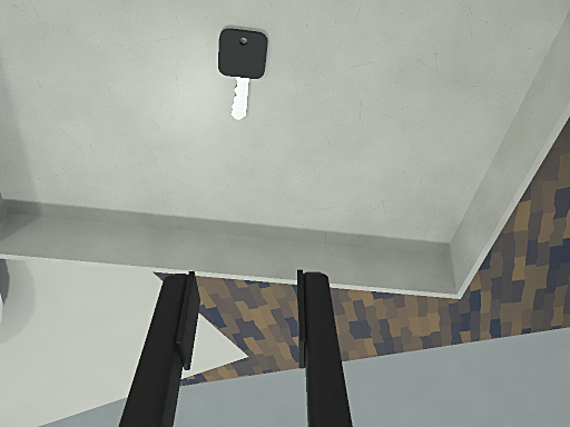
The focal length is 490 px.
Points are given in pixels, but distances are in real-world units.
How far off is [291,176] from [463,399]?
2.389 meters

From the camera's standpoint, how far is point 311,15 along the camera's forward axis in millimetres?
242

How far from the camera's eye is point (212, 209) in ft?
1.071

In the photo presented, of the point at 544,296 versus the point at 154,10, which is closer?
the point at 154,10

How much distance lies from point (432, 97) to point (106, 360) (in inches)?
14.38

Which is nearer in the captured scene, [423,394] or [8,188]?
[8,188]

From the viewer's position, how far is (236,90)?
0.874 ft

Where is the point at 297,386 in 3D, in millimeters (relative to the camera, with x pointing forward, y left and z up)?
(2258, -59, -795)

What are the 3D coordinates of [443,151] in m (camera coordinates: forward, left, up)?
(0.296, -0.096, 0.037)

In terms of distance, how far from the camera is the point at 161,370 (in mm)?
95

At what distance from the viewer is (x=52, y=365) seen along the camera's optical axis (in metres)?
0.458

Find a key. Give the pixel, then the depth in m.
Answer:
(242,62), 0.255 m

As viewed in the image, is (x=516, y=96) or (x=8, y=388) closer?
(x=516, y=96)

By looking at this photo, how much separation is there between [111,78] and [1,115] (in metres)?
0.071

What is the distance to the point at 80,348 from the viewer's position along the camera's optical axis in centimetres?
44.0

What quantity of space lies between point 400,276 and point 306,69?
6.12 inches

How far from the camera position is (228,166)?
30.3cm

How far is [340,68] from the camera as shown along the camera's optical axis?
261 millimetres

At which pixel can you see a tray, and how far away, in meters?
(315, 155), 0.298 meters
